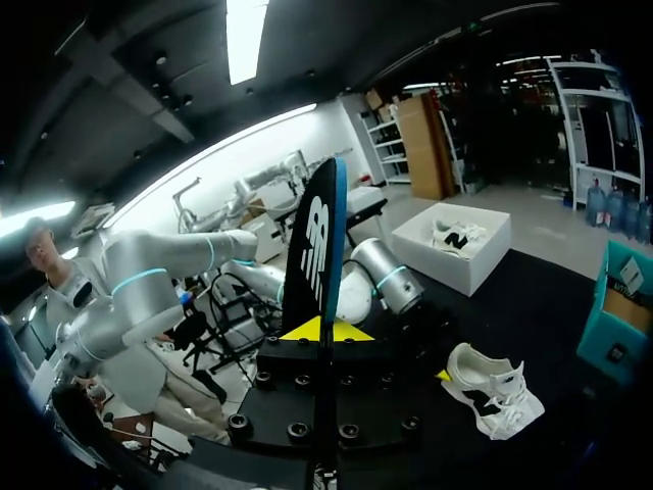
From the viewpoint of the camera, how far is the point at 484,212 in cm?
65.4

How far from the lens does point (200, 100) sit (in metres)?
2.909

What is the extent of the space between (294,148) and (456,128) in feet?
11.205

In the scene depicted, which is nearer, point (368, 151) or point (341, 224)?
point (341, 224)

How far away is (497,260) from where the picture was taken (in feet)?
1.870

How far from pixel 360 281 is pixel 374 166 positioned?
5.168 m

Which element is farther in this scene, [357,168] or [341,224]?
[357,168]

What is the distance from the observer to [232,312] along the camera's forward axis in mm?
1767

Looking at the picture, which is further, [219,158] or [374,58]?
[219,158]

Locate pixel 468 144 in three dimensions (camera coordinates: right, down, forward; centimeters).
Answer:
(237.5, -162.5, 282.1)

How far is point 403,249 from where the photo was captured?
0.797m

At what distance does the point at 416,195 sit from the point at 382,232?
92.75 inches

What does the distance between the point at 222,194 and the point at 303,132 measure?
231.5 centimetres

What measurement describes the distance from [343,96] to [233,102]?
2660mm

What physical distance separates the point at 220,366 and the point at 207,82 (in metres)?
4.083

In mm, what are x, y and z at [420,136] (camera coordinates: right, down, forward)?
(1526, -1720, 3032)

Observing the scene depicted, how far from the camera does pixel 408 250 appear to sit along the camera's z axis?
0.767 m

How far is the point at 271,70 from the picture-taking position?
3.222 metres

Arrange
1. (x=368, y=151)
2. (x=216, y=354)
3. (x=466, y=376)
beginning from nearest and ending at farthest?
(x=466, y=376), (x=216, y=354), (x=368, y=151)

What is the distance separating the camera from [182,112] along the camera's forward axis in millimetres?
2880

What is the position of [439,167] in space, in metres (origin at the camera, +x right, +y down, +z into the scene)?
(1.827, -1.198, 3.083)

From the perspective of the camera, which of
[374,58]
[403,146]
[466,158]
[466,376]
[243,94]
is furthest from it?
[403,146]

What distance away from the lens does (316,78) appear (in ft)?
13.869
